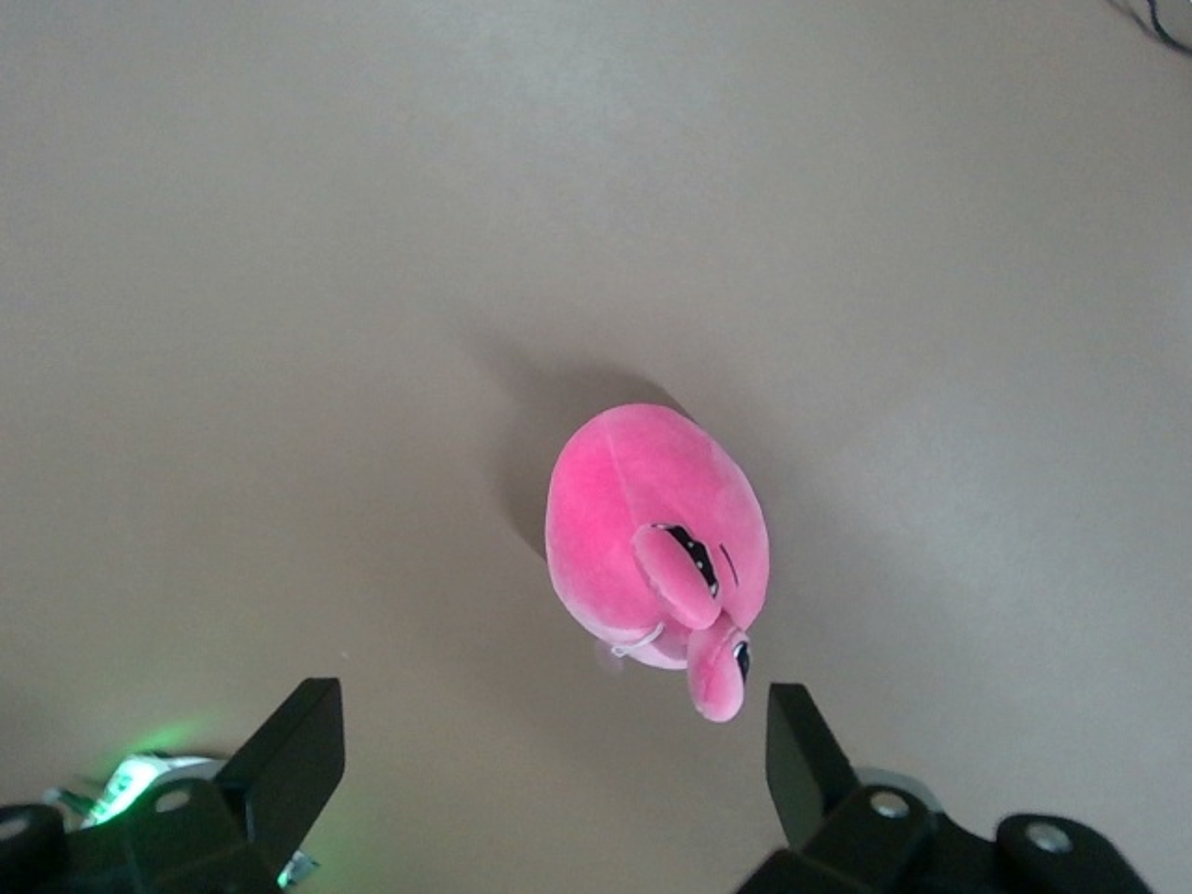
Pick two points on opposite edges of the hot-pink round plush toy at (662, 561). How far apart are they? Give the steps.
True size ~ 14.6 cm
Endpoints: (606, 644), (732, 461)
Apparent size = sqrt((732 - 606)**2 + (644 - 461)**2) = 222 px
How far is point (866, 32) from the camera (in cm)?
46.0
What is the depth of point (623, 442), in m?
0.470
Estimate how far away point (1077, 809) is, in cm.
63.7
